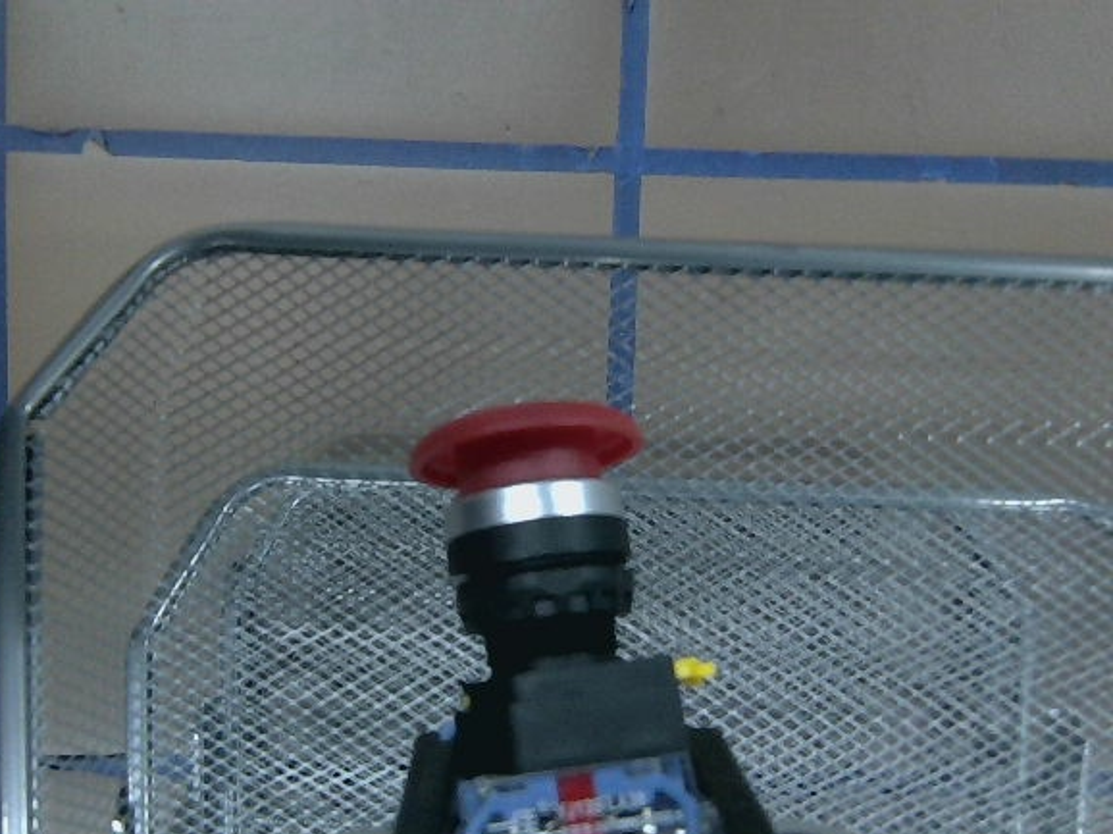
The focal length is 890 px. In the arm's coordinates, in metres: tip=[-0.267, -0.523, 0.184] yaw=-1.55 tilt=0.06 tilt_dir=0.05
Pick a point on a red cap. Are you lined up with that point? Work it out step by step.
Red cap: at (493, 447)
Spot straight below the gripper: (568, 791)
Offset right in the picture ≈ -0.013 m
Offset up in the picture ≈ 0.062 m
Picture right, in the arm's axes = (cos(yaw), sin(yaw)) = (cos(-1.55), sin(-1.55)) = (0.021, -1.000)
Picture up, in the arm's axes = (-sin(yaw), cos(yaw)) = (1.000, 0.021)
Move = offset right × picture right + offset up × picture up = -0.013 × (0.021, -1.000) + 0.062 × (1.000, 0.021) = (0.062, 0.014) m
Goal = tip + move = (-0.267, -0.523) + (0.062, 0.014) = (-0.205, -0.509) m
Distance to move = √(0.062² + 0.014²) = 0.064 m
Lined up (within 0.02 m)? 0.064 ≥ 0.02, so no
